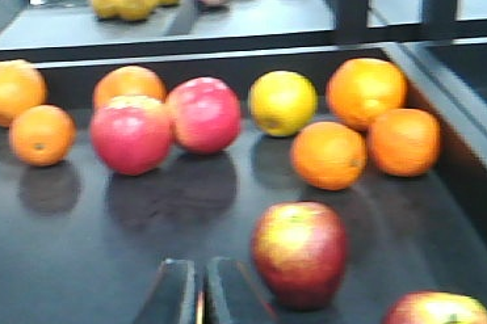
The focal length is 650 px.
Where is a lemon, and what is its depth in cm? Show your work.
Location: (281, 97)
Edge pixels: (248, 103), (317, 103)
Size in the image = 317 − 248 = 69 px
True size ≈ 8.7 cm
Distance = focal length × true size ÷ size in the image = 650 × 8.7 ÷ 69 = 82.0 cm
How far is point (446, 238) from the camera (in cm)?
61.2
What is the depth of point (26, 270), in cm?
61.0
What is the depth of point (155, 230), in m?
0.657
